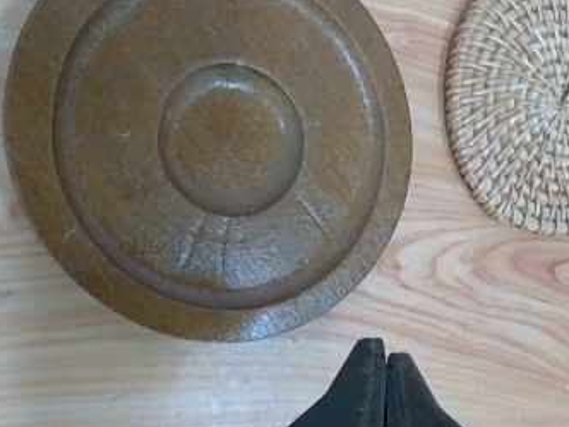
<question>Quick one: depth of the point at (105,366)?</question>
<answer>~7.2 in</answer>
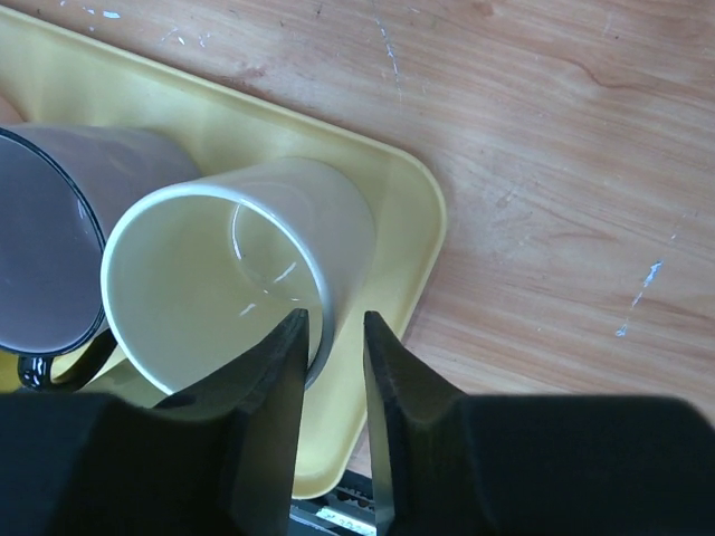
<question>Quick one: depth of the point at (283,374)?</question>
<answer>~3.7 in</answer>
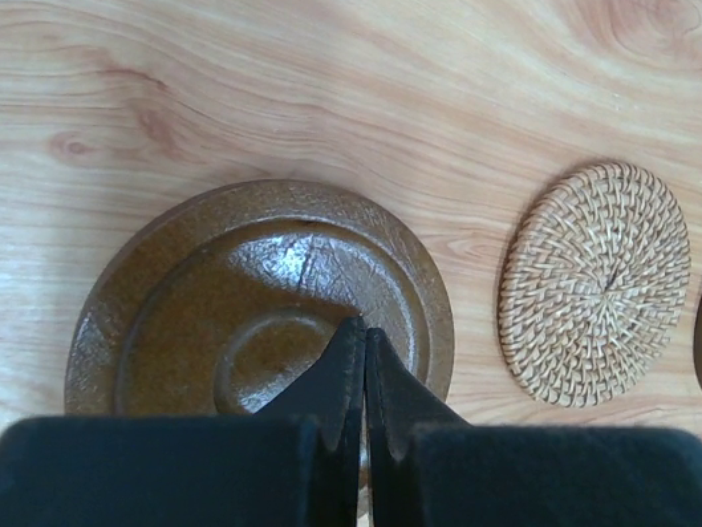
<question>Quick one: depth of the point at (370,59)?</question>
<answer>~5.8 in</answer>
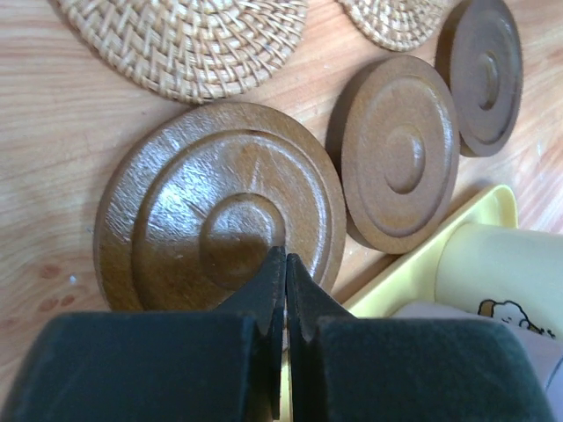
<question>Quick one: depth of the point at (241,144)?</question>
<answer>~5.3 in</answer>
